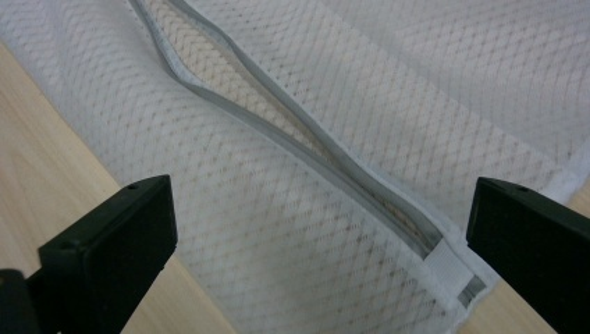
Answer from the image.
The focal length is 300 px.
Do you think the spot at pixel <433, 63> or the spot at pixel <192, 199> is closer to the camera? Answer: The spot at pixel <192, 199>.
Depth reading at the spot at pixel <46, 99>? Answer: Approx. 18.2 cm.
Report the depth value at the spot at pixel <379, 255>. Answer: Approx. 14.3 cm.
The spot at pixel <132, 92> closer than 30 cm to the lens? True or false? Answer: True.
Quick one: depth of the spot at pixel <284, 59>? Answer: Approx. 18.5 cm.
